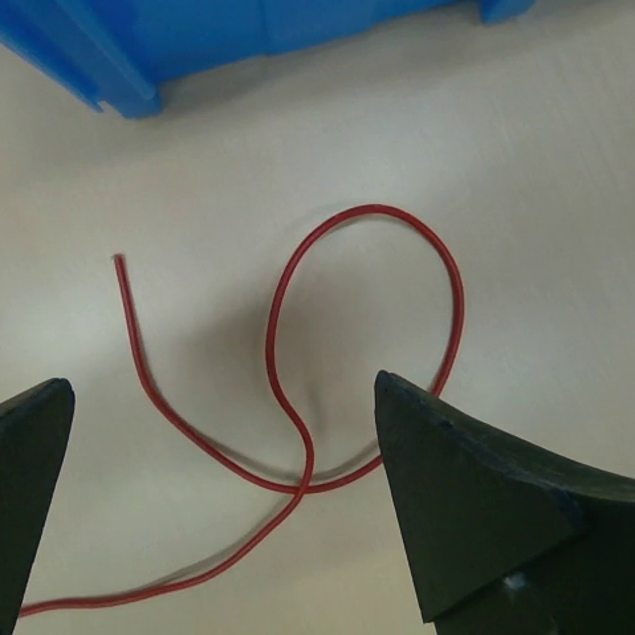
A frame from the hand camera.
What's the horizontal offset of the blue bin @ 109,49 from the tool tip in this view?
Probably 29 mm left.
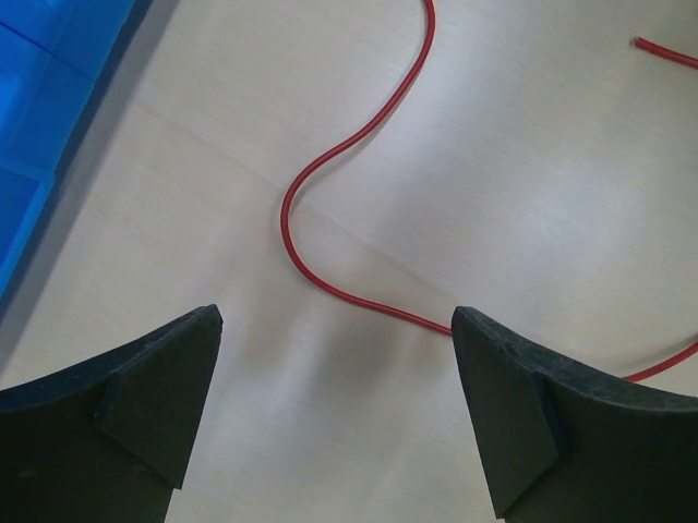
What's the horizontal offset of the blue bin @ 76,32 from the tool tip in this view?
Probably 91 mm left.
